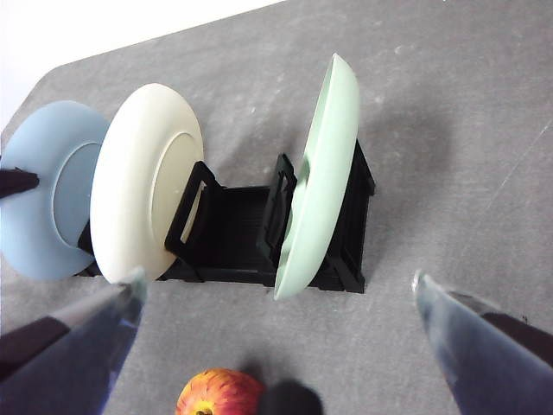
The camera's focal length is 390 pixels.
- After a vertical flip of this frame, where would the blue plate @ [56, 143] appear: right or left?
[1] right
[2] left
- 2
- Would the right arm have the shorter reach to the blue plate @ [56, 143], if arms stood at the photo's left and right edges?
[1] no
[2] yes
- 1
